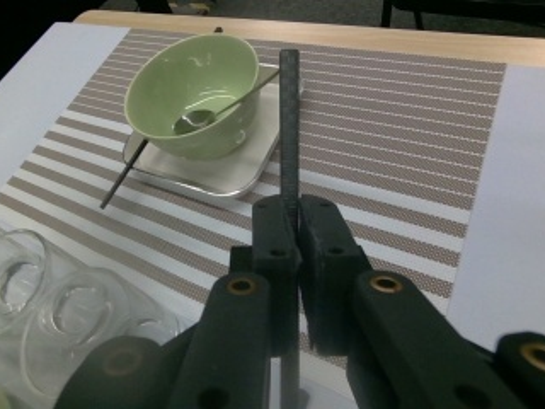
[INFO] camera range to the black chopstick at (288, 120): 112 millimeters.
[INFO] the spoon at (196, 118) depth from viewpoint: 340 millimeters.
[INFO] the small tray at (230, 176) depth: 329 millimeters.
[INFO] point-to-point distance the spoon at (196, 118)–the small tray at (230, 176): 65 millimeters.
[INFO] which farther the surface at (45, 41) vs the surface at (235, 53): The surface at (45, 41).
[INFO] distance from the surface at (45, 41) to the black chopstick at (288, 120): 597 millimeters.
